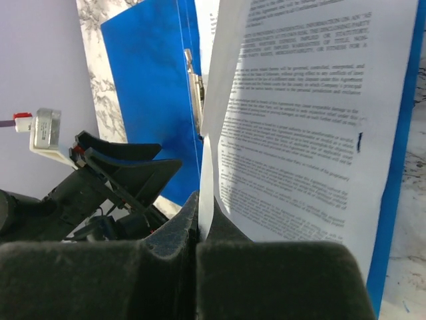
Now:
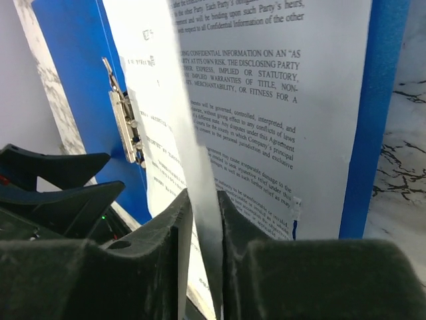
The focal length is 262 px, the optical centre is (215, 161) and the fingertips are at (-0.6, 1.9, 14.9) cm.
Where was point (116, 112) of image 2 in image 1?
[192, 90]
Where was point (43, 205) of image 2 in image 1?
[123, 168]
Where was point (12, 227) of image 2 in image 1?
[90, 191]
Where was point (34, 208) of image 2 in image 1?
[117, 169]
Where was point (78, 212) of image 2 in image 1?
[146, 181]
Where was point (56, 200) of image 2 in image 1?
[132, 165]
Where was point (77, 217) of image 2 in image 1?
[145, 185]
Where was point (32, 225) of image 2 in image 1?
[114, 184]
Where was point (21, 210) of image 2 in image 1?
[108, 169]
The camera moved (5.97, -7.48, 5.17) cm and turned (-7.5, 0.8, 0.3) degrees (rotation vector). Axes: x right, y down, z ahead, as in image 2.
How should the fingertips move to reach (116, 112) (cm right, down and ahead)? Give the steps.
Same point in image 1: (192, 90)
Lens distortion: small
Without the rotation = (192, 90) rotated by (7.5, -0.8, -0.3) degrees = (187, 52)
Shift in x = 187 - 116 = 71 px
Pixels from centre = 187 - 215 = -28 px
Depth = (focal length * move right - pixels from centre * move ahead) / shift = (262 * 5.97 - (-28) * 5.17) / 71 = (1564.14 - (-144.76)) / 71 = 1708.9 / 71 = 24.1 cm
Right of the camera = (x - centre x) * depth / focal length = (116 - 215) * 24.1 / 262 = -9.1 cm
Down from the camera = (y - centre y) * depth / focal length = (112 - 161) * 24.1 / 262 = -4.5 cm
Offset = (right, down, depth) - fingertips = (-9.1, -4.5, 24.1) - (-0.6, 1.9, 14.9) = (-8.5, -6.4, 9.2) cm
Between the fingers? no
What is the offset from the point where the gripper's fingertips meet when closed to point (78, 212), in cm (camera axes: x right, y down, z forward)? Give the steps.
Same point in image 1: (146, 181)
Lens distortion: small
Without the rotation = (146, 181) rotated by (7.5, -0.8, -0.3) degrees = (142, 147)
Shift in y = 147 - 212 = -65 px
Pixels from centre = 147 - 161 = -14 px
Depth = (focal length * move down - pixels from centre * move ahead) / shift = (262 * (-7.48) - (-14) * 5.17) / (-65) = (-1959.76 - (-72.38)) / (-65) = -1887.38 / (-65) = 29.0 cm
Right of the camera = (x - centre x) * depth / focal length = (78 - 215) * 29.0 / 262 = -15.2 cm
Down from the camera = (y - centre y) * depth / focal length = (212 - 161) * 29.0 / 262 = 5.6 cm
Offset = (right, down, depth) - fingertips = (-15.2, 5.6, 29.0) - (-0.6, 1.9, 14.9) = (-14.6, 3.7, 14.1) cm
Between the fingers? no
